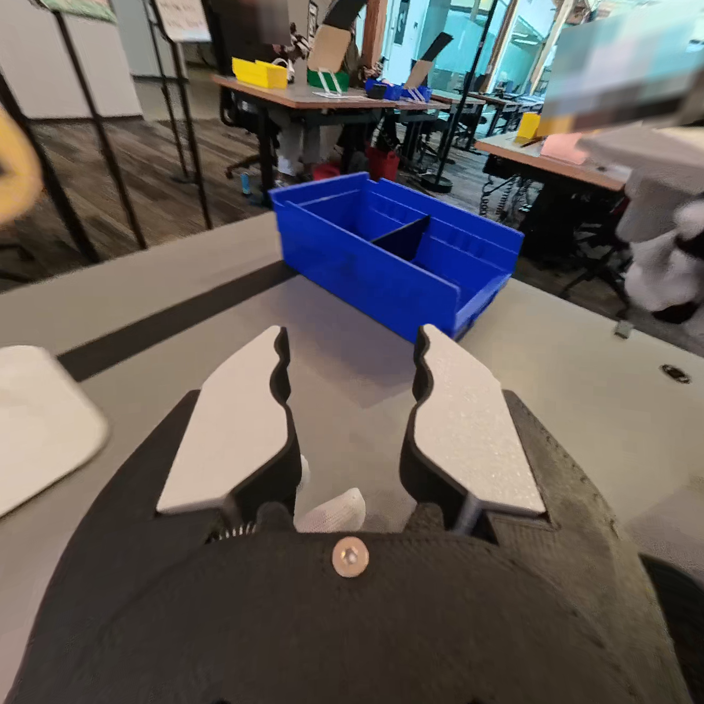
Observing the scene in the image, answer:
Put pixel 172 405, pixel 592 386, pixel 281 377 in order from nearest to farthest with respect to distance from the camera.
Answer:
pixel 281 377, pixel 172 405, pixel 592 386

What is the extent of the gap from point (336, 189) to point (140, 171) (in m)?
2.997

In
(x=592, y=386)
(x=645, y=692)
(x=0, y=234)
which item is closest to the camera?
(x=645, y=692)

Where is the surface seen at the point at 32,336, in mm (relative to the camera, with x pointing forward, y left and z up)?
(299, 324, 16)

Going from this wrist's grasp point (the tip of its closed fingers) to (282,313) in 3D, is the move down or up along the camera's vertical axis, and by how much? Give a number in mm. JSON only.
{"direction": "up", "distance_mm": 39}

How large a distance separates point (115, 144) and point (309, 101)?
7.787ft

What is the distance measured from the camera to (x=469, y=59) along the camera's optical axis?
477.1 cm

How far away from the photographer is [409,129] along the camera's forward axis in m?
3.470

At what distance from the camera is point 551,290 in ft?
6.937

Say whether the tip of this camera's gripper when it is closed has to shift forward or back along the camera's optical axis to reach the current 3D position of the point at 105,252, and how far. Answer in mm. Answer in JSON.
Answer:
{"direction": "forward", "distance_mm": 1511}

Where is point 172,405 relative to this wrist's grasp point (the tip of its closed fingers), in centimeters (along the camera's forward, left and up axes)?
(12.7, 16.3, -6.0)

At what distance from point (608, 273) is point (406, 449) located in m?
2.774

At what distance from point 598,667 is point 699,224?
0.694 feet

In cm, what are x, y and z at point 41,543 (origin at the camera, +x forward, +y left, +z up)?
(19.0, 19.9, -12.3)

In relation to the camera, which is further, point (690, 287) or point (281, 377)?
point (690, 287)

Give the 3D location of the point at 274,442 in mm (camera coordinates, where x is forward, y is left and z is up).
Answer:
(73, 19, -22)

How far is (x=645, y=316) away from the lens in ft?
6.552

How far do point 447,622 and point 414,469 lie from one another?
0.030m

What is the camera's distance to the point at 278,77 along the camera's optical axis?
1.931 m

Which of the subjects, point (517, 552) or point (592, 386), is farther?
point (592, 386)

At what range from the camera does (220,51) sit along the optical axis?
6.760 feet

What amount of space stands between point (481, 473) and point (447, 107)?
416.1 centimetres

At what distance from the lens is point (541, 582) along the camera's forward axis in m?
0.046

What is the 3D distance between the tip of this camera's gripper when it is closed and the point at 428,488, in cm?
8.7

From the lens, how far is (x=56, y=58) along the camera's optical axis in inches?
110.17

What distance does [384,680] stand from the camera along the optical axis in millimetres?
38

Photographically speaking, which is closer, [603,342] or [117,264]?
[117,264]
